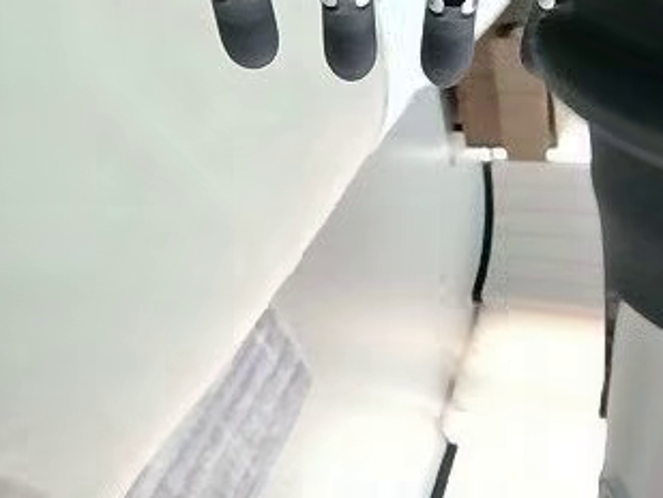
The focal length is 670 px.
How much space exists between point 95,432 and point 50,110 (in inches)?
7.59

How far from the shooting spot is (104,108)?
1.163 ft

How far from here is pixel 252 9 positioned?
15.1 centimetres

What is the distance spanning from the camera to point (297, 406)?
1.448 m

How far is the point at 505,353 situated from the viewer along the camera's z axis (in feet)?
7.986

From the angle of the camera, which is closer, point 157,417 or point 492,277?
point 157,417

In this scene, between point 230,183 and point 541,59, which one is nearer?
point 541,59

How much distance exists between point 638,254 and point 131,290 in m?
0.365

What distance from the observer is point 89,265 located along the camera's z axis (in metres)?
0.372

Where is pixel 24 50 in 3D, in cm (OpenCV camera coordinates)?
(-14.3, -9.4, 32.2)

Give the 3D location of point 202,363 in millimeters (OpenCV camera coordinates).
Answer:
(-89, 79, 479)

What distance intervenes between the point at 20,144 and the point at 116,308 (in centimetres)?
10.7

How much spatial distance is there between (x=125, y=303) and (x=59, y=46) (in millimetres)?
146

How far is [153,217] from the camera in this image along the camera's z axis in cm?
39.1

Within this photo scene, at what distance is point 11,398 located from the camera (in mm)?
368

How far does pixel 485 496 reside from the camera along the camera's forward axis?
226.3 cm

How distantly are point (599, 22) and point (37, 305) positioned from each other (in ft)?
1.159

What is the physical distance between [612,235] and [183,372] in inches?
16.61

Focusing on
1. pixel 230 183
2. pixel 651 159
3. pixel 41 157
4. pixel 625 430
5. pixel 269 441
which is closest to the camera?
pixel 651 159

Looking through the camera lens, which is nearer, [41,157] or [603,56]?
[603,56]

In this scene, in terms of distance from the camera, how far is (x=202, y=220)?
422mm

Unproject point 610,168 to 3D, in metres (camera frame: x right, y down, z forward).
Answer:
(0.027, -0.008, 0.062)

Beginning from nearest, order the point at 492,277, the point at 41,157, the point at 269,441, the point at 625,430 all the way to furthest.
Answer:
the point at 625,430 < the point at 41,157 < the point at 269,441 < the point at 492,277
